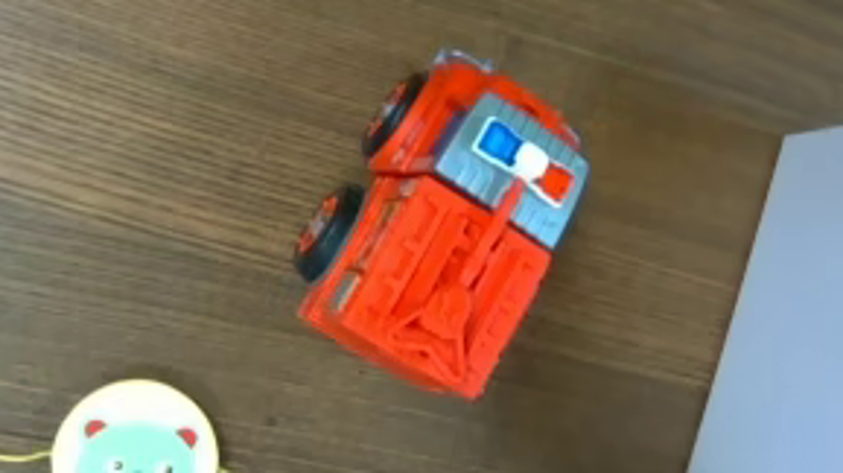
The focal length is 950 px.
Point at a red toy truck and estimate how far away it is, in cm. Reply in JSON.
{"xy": [421, 252], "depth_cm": 25.0}
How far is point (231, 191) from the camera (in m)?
0.306
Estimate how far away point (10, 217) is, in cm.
29.0
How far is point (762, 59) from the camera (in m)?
0.354
